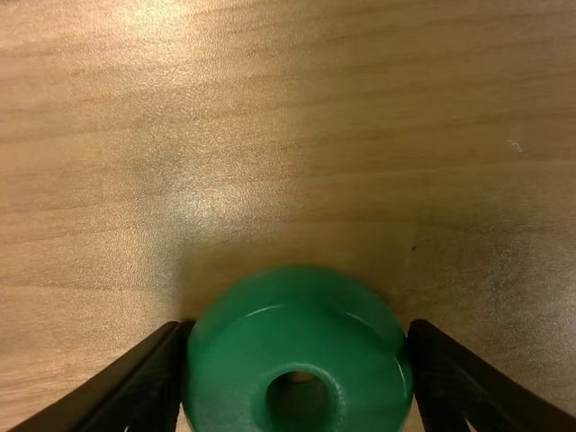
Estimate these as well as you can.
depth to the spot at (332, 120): 8.7 cm
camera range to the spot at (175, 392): 7.1 cm
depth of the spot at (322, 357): 7.8 cm
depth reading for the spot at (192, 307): 9.6 cm
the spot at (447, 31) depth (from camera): 8.4 cm
